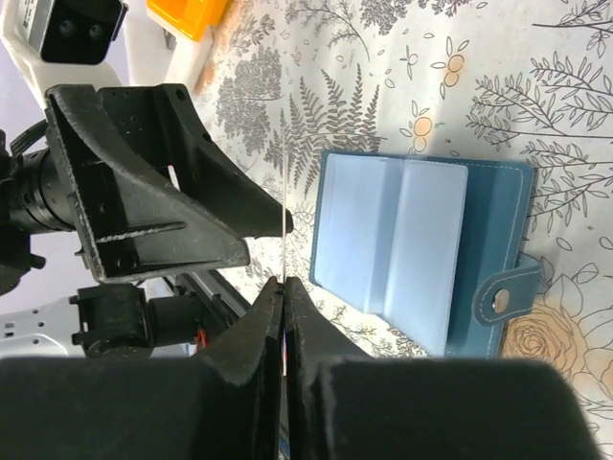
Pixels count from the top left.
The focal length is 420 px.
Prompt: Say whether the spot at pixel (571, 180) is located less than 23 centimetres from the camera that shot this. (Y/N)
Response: Y

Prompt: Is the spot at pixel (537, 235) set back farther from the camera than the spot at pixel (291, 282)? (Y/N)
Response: Y

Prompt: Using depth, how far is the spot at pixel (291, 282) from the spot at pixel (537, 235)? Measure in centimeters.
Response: 12.1 centimetres

